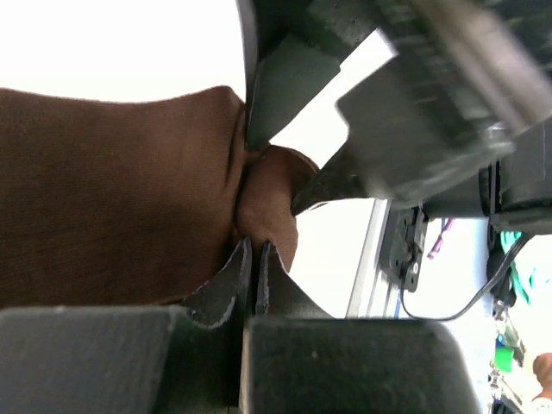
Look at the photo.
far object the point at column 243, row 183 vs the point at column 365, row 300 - the point at column 365, row 300
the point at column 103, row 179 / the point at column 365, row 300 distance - 216 mm
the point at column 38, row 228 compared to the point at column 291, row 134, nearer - the point at column 38, row 228
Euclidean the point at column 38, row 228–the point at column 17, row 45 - 59 mm
